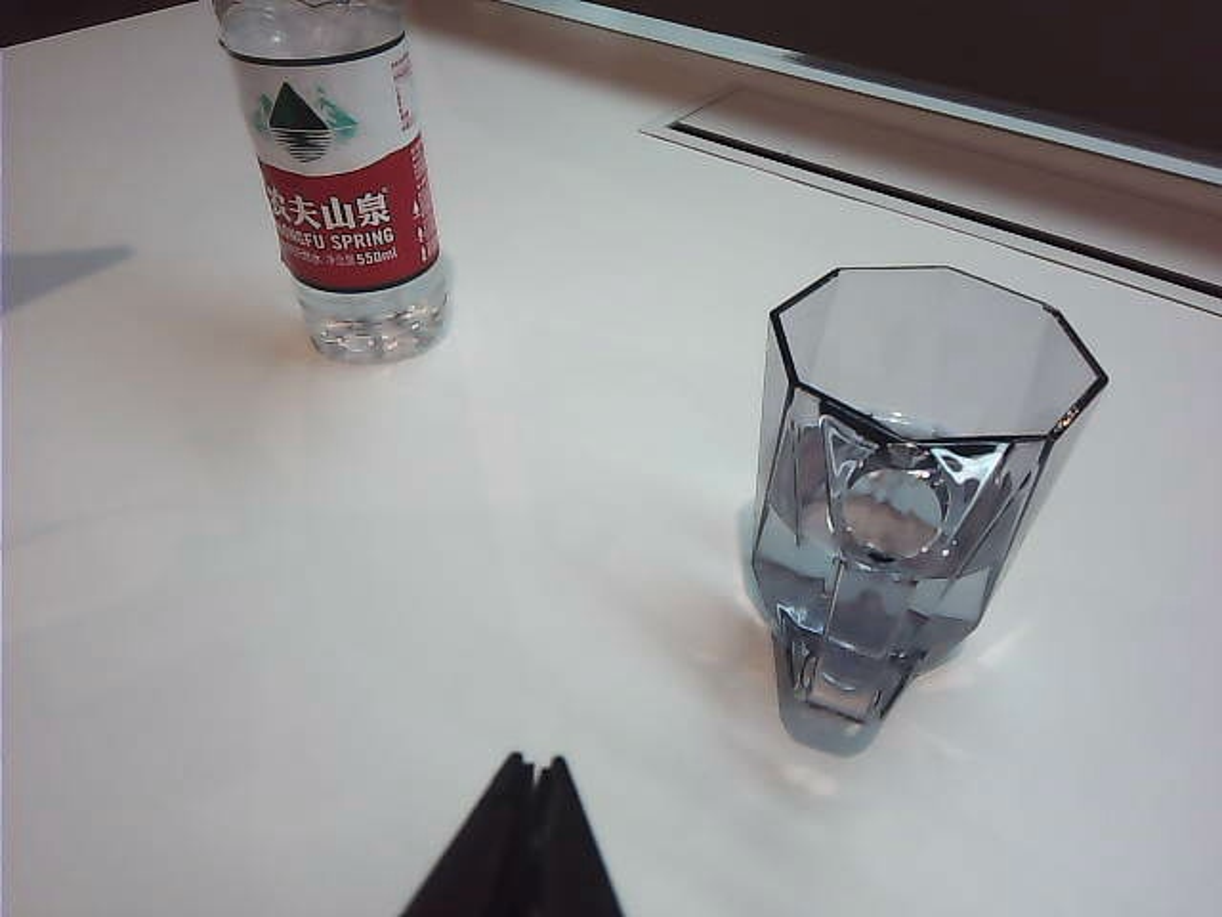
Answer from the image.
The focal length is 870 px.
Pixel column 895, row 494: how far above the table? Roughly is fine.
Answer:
9 centimetres
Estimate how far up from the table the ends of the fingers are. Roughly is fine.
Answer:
14 centimetres
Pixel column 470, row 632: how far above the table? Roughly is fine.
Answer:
0 centimetres
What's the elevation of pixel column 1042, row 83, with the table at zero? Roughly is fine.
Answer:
4 centimetres
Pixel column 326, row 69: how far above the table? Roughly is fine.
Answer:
12 centimetres
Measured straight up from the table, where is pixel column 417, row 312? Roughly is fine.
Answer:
2 centimetres
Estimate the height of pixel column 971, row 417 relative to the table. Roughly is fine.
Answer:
6 centimetres
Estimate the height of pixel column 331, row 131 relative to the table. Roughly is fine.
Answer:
10 centimetres
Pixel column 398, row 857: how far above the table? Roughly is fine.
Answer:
0 centimetres
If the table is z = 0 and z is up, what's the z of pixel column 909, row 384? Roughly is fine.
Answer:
7 centimetres
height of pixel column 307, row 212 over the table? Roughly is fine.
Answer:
7 centimetres
